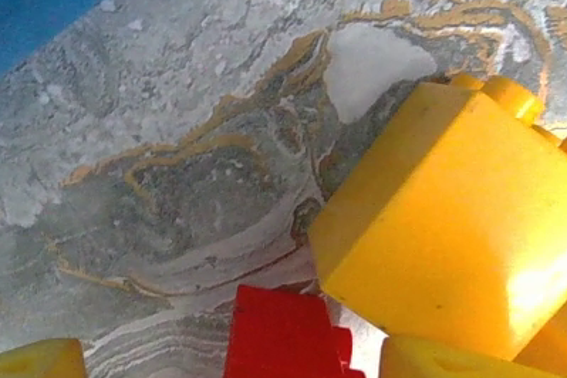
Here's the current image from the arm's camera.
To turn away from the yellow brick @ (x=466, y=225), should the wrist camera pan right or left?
left
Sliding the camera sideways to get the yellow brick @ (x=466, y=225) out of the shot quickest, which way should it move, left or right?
left
